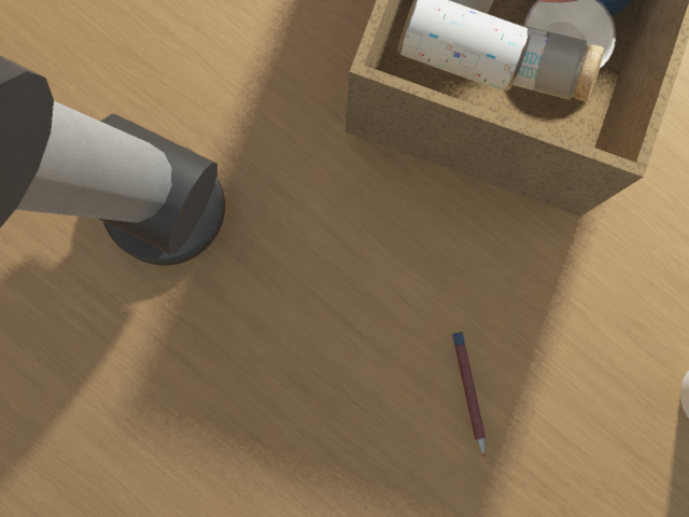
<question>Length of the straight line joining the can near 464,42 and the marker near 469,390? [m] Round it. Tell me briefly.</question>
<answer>Around 0.40 m, point to point.</answer>
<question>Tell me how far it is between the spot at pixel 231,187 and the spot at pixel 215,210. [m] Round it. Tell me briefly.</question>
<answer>0.05 m or so.</answer>
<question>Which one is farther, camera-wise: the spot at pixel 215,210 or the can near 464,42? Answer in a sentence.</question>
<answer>The spot at pixel 215,210 sits farther back.</answer>
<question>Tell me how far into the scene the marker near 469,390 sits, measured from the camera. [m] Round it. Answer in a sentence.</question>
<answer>It's about 1.05 m away.</answer>
